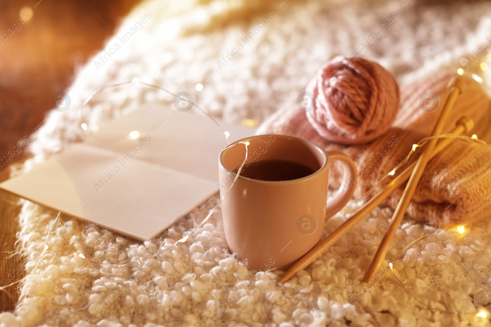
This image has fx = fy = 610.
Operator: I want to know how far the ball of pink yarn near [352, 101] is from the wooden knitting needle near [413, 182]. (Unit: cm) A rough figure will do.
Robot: around 9 cm
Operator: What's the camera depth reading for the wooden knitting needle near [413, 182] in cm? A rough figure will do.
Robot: around 49 cm
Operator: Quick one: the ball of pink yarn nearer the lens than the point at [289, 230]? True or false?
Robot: false
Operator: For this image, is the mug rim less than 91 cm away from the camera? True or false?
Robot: true
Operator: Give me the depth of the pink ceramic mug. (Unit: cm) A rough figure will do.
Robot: around 43 cm
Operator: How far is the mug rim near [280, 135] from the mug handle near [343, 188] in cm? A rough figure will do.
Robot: around 7 cm
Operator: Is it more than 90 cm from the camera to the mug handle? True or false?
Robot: false
